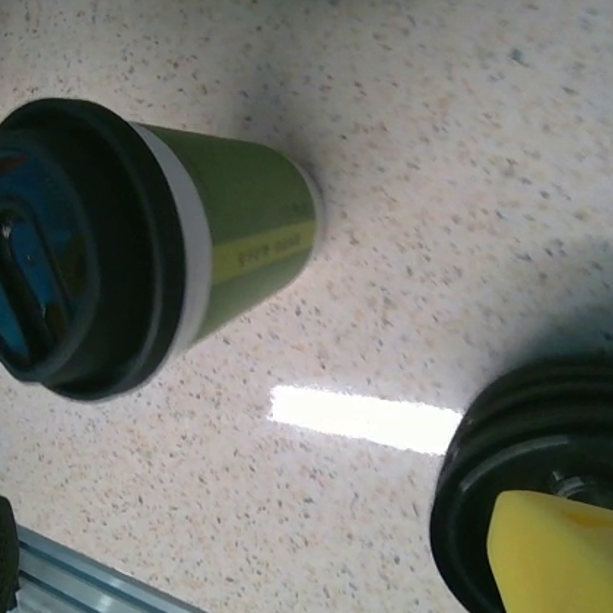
1. Suppose the image is mirrored so that its left and right trade places. Is the cup then on the left or right side?
Options: left | right
right
2. Sliding the black lid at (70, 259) straight sideways out of the frame, which way is the longer trip, right or left?
Options: left | right
right
3. Sideways bump of the black lid with the gripper: trailing edge is right or left, camera view?
Options: left | right
right
